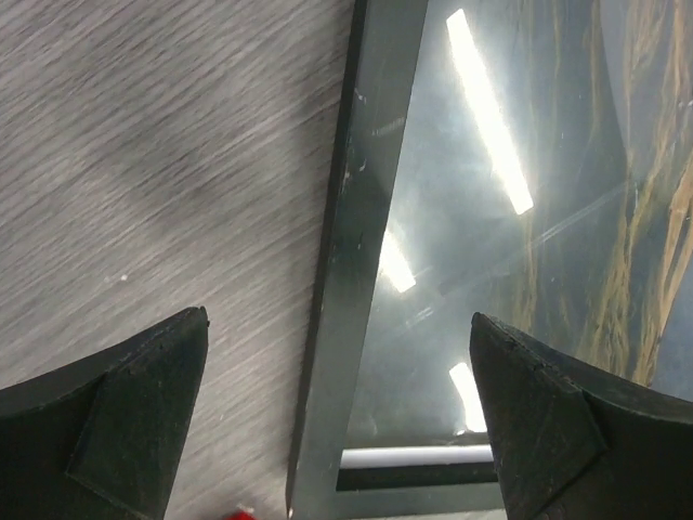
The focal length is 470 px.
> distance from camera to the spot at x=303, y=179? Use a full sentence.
The spot at x=303, y=179 is at a depth of 19.1 cm.
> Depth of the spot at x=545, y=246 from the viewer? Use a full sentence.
From where the picture was taken, the spot at x=545, y=246 is about 22.4 cm away.
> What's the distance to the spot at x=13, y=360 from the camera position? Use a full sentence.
From the look of it, the spot at x=13, y=360 is 19.4 cm from the camera.
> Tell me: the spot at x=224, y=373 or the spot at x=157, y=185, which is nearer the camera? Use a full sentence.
Of the spot at x=224, y=373 and the spot at x=157, y=185, the shallower in depth is the spot at x=157, y=185.
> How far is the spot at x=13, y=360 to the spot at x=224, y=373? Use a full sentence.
The estimated distance from the spot at x=224, y=373 to the spot at x=13, y=360 is 8.7 cm.
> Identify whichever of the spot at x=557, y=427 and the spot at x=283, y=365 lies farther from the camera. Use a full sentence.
In this photo, of the spot at x=557, y=427 and the spot at x=283, y=365, the more distant one is the spot at x=283, y=365.
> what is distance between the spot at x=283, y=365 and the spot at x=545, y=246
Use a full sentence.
The vector from the spot at x=283, y=365 to the spot at x=545, y=246 has a length of 13.8 cm.
